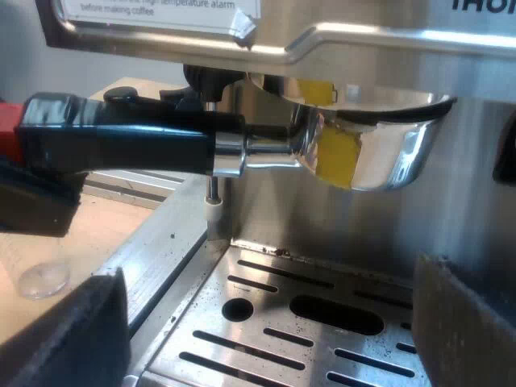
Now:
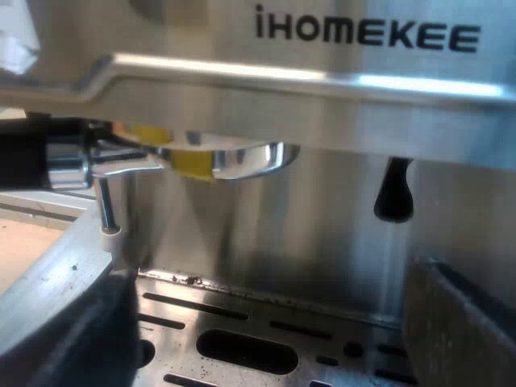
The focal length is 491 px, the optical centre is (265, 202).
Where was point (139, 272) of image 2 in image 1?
[232, 243]
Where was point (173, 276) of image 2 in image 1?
[263, 247]
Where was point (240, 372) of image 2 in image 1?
[331, 330]
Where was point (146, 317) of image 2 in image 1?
[242, 280]
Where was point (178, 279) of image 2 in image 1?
[267, 250]
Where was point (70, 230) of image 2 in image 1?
[163, 206]
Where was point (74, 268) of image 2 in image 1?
[172, 236]
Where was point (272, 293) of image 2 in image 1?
[354, 268]
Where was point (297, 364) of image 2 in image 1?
[383, 328]
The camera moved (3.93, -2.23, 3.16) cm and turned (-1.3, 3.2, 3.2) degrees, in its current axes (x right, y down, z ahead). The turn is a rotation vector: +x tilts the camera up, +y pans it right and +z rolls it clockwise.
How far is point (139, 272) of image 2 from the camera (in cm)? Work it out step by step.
Match in image 1: (232, 243)
Lens distortion: small
Corrected for the turn = (232, 243) rotated by (1.3, -3.2, -3.2) degrees = (206, 235)
Parallax in x = 206 - 139 = 67 px
Pixels from centre = 206 - 265 = -59 px
Depth = (focal length * move right - pixels from centre * move ahead) / parallax = (491 * 3.93 - (-59) * 3.16) / 67 = (1929.63 - (-186.44)) / 67 = 2116.07 / 67 = 31.6 cm
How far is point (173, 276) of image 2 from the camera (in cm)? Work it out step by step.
Match in image 1: (263, 247)
Lens distortion: small
Corrected for the turn = (263, 247) rotated by (1.3, -3.2, -3.2) degrees = (238, 237)
Parallax in x = 238 - 173 = 65 px
Pixels from centre = 238 - 265 = -27 px
Depth = (focal length * move right - pixels from centre * move ahead) / parallax = (491 * 3.93 - (-27) * 3.16) / 65 = (1929.63 - (-85.32)) / 65 = 2014.95 / 65 = 31.0 cm
